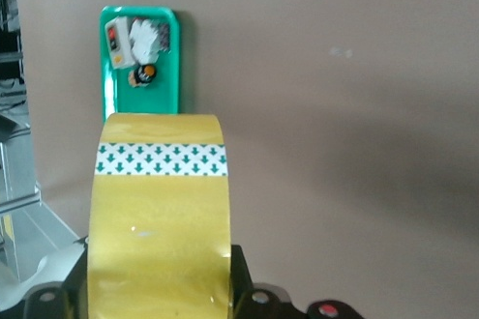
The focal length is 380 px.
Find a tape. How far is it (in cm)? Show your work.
Pixel: (160, 246)
Opposite edges: (89, 236), (229, 236)
Size in the image = 229 - 89 = 140 px
Real size ≈ 5.0 cm
Distance from the camera = focal length × real size / size in the image = 380 × 5.0 / 140 = 13.6 cm
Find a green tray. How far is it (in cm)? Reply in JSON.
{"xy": [160, 98], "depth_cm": 77.5}
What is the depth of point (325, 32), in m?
0.505
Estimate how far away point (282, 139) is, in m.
0.592
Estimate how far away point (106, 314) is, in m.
0.133
